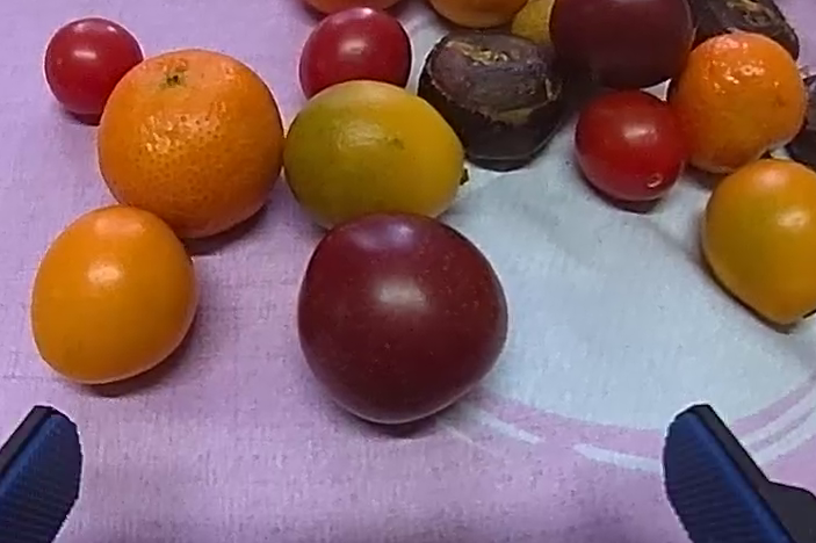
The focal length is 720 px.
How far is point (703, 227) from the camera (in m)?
0.166
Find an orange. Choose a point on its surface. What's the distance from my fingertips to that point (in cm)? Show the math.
Where the fingertips would meet: pixel (368, 402), depth ≈ 13.1 cm
Orange: pixel (190, 136), depth ≈ 15.2 cm
Ahead = object depth - fingertip depth = 15.2 - 13.1 = 2.1 cm
Right of the fingertips ≈ -3.9 cm
Down from the fingertips ≈ -5.2 cm
Total distance = √(ahead² + right² + down²) = √(2.1² + (-3.9)² + (-5.2)²) = 6.8 cm
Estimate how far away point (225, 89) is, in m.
0.158
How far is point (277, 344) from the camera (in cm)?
15.9
